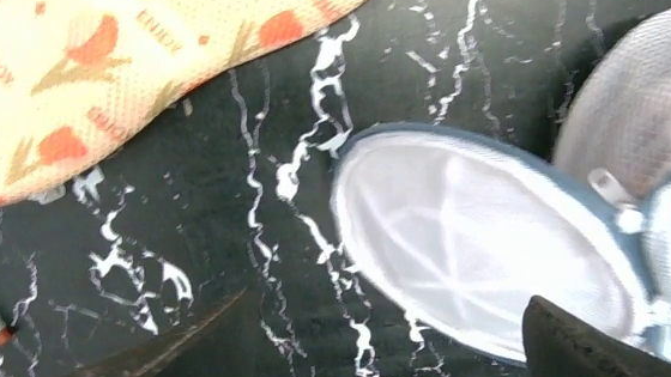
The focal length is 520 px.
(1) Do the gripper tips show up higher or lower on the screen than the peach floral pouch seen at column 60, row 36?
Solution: lower
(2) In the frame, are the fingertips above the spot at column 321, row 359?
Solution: yes
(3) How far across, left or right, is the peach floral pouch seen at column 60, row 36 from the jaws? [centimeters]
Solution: left 14.7
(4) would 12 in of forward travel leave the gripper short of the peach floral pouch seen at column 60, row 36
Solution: no
